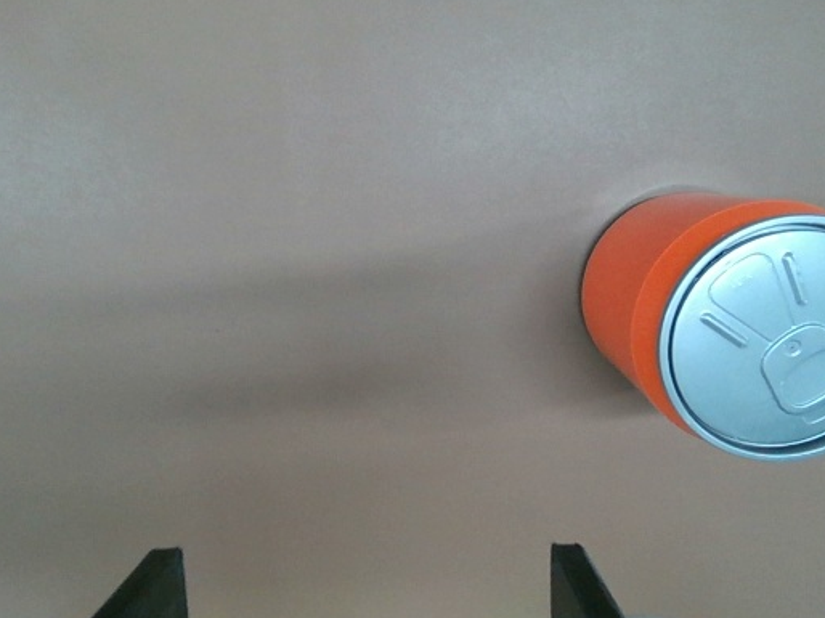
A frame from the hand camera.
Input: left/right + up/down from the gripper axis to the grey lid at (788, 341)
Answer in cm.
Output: 25.5 centimetres to the right; 2.5 centimetres up
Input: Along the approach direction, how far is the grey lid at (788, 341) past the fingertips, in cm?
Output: 23.2 centimetres
